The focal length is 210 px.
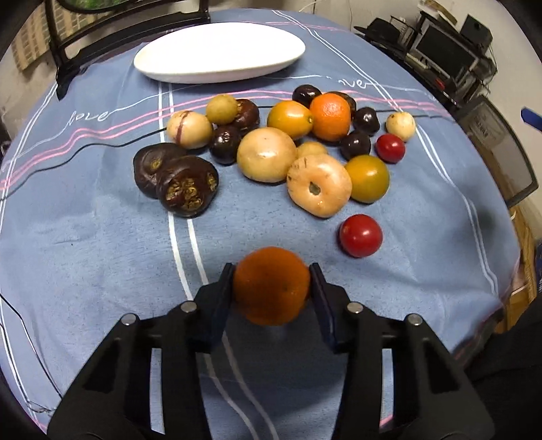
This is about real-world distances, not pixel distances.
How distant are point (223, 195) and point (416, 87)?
0.45 m

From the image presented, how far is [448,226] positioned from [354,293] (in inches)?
5.71

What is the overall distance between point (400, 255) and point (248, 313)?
127mm

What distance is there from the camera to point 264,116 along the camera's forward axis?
0.635 feet

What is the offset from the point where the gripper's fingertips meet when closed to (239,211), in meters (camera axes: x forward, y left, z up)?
(0.017, 0.022, 0.037)

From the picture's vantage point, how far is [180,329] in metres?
0.06

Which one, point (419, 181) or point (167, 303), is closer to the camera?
point (167, 303)

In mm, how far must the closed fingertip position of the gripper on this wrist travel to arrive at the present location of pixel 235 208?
49

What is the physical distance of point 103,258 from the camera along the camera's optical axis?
4.54 inches

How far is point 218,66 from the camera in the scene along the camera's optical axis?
223mm

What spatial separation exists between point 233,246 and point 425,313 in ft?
0.54

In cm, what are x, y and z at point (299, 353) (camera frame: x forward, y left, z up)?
(10.6, -1.8, -8.5)

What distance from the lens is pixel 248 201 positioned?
0.498 ft

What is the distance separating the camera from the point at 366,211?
15.8cm

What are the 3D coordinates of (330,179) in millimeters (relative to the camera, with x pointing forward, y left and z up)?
(127, -38, 23)

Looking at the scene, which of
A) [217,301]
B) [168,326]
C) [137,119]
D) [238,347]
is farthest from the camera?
[137,119]

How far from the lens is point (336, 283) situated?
12.9 centimetres

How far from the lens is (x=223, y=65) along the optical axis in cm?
22.6

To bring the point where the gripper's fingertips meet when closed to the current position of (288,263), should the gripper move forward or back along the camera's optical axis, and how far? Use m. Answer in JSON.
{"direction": "back", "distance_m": 0.028}

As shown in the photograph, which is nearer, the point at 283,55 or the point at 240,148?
the point at 240,148

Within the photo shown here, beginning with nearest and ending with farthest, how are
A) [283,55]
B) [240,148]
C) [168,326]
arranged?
[168,326], [240,148], [283,55]

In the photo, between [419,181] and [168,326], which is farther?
[419,181]

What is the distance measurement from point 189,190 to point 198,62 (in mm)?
233

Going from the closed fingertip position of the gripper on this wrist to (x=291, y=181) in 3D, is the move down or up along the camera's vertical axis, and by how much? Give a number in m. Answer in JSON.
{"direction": "up", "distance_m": 0.057}

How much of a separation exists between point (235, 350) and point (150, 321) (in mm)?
56

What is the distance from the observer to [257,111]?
0.17 meters

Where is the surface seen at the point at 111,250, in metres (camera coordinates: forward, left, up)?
(0.119, 0.117, -0.027)
